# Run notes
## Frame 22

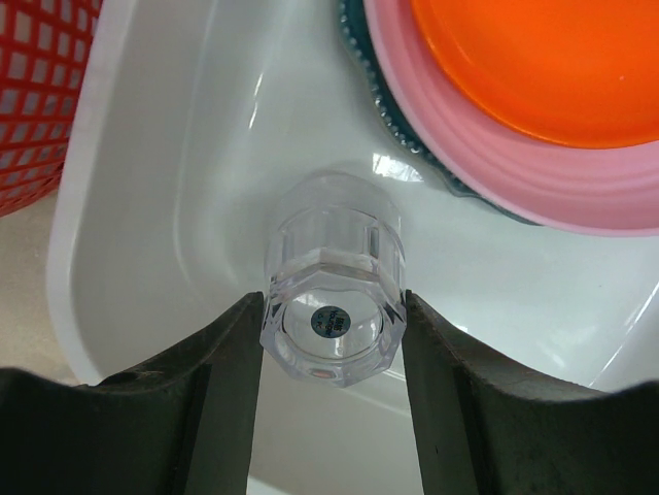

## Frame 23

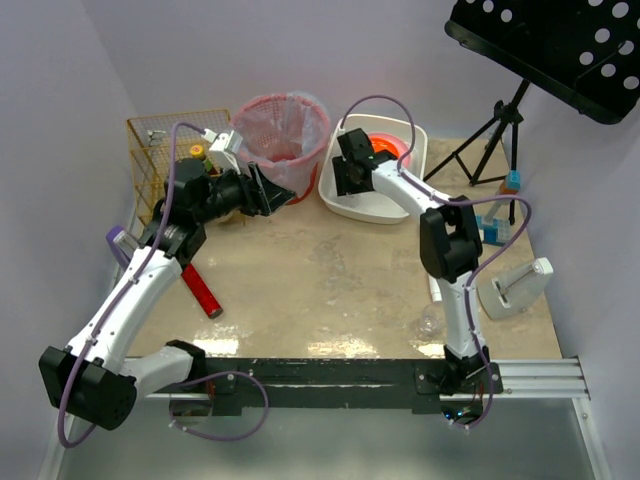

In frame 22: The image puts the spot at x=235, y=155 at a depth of 188 mm.
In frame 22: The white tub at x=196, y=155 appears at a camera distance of 173 mm.
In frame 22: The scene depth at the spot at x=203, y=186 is 183 mm.
